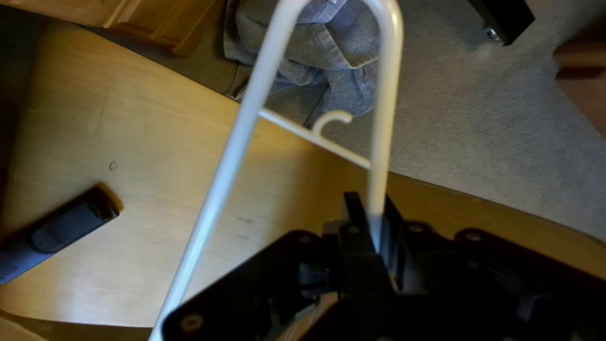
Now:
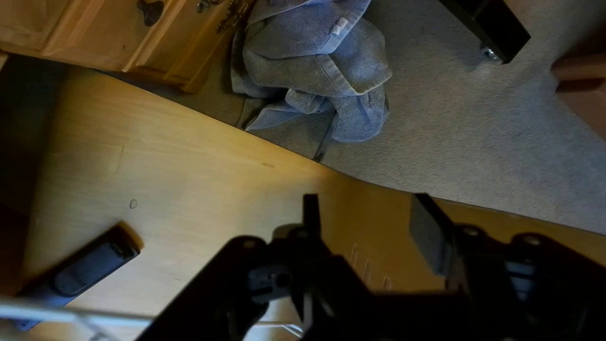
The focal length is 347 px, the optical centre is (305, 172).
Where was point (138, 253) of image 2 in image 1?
[117, 215]
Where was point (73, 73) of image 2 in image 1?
[52, 26]
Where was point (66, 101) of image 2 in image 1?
[44, 55]
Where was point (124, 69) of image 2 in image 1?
[105, 25]
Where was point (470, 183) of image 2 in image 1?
[460, 166]
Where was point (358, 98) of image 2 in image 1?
[352, 72]
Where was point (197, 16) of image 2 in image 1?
out of view
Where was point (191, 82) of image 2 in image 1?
[182, 44]
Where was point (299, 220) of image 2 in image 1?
[280, 194]
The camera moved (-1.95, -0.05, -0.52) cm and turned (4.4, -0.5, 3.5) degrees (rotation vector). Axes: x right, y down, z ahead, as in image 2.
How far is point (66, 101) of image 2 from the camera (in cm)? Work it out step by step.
Match in image 1: (44, 55)
Lens distortion: small
With the camera's turn undone = (44, 55) rotated by (-4.4, 0.5, -3.5) degrees = (48, 100)
Parallax in x = 48 - 66 = -18 px
Pixels from centre = 48 - 305 = -257 px
Depth = (focal length × move right - pixels from centre × move ahead) / parallax = (347 × (-1.95) - (-257) × (-0.52)) / (-18) = (-676.65 - 133.64) / (-18) = -810.29 / (-18) = 45.0 cm
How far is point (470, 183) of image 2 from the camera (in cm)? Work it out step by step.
Match in image 1: (460, 166)
Lens distortion: small
With the camera's turn undone = (460, 166) rotated by (-4.4, 0.5, -3.5) degrees = (464, 183)
Parallax in x = 464 - 470 = -6 px, too small to triangulate
Depth ≈ 94.4 cm
